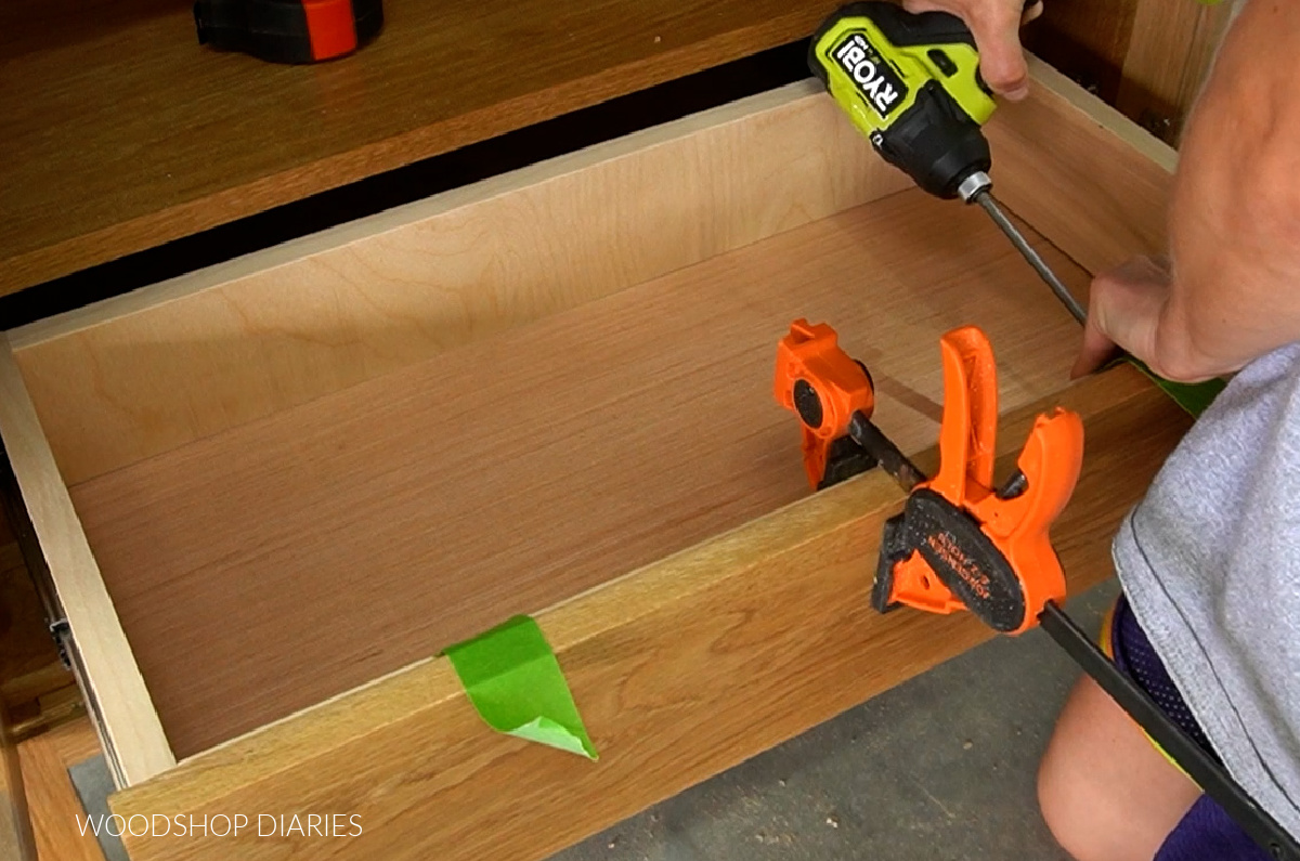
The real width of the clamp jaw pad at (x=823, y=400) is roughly 5.0 cm.
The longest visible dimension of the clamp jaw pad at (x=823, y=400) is 8.7 cm.
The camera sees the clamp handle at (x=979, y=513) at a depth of 94.8 cm.
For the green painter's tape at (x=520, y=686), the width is 4.5 cm.
